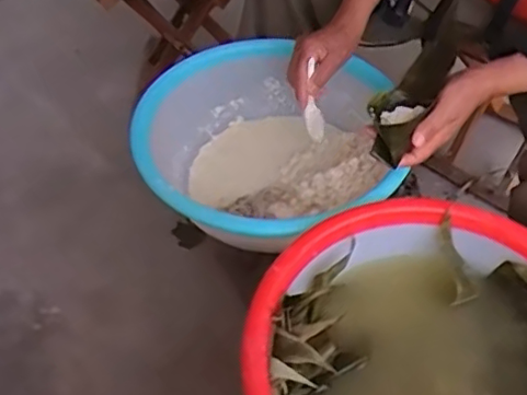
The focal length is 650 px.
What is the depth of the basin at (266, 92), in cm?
90.6
